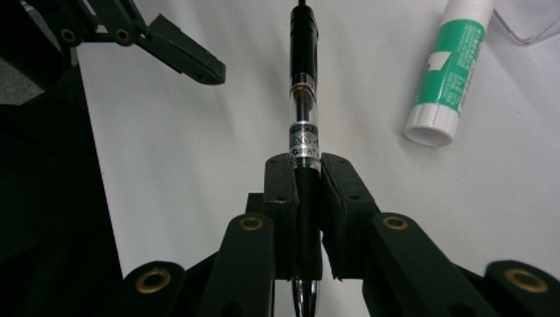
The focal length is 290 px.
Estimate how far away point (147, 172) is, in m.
0.184
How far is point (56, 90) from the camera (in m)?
0.319
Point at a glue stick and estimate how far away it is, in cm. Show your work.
Location: (431, 128)
Endpoints: (428, 62), (469, 76)
Apparent size = √((469 − 428)² + (76 − 62)²) = 43 px
Actual size ≈ 2.3 cm
Distance = focal length × actual size / apparent size = 290 × 2.3 / 43 = 15.5 cm
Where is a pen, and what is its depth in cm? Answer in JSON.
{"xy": [304, 132], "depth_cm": 9.4}
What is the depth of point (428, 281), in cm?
5.0
